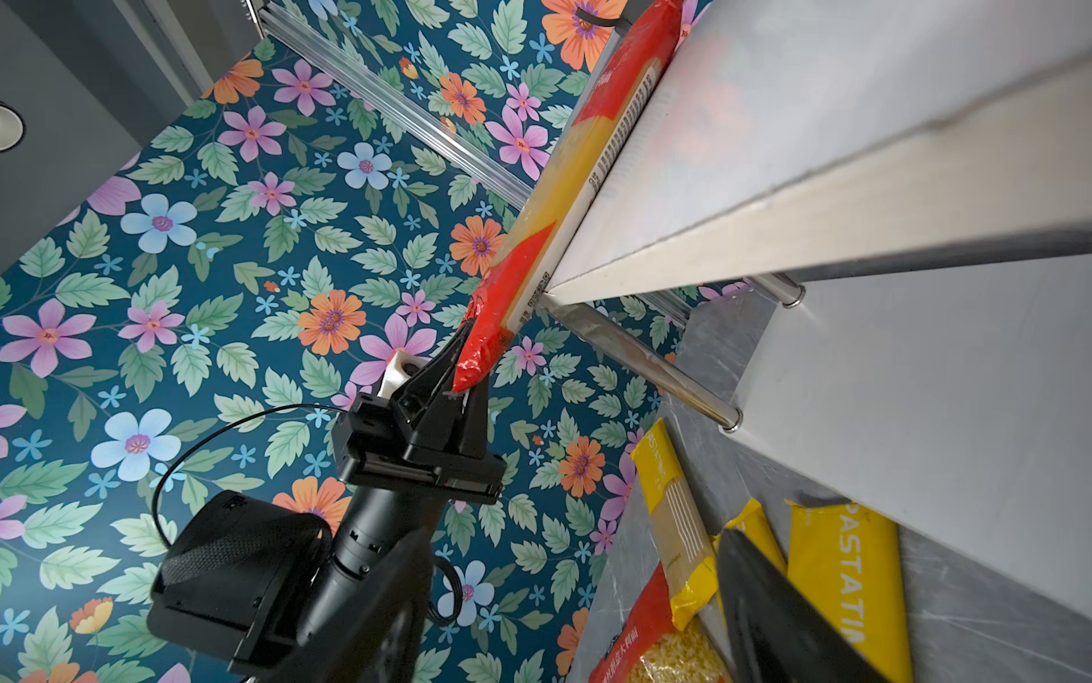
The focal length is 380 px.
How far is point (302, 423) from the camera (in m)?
0.589
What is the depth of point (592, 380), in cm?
78.8
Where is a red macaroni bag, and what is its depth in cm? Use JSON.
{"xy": [589, 167], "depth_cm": 21.9}
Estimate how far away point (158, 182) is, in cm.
58.6
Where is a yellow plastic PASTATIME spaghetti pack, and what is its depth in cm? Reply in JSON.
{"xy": [680, 537], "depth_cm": 47.2}
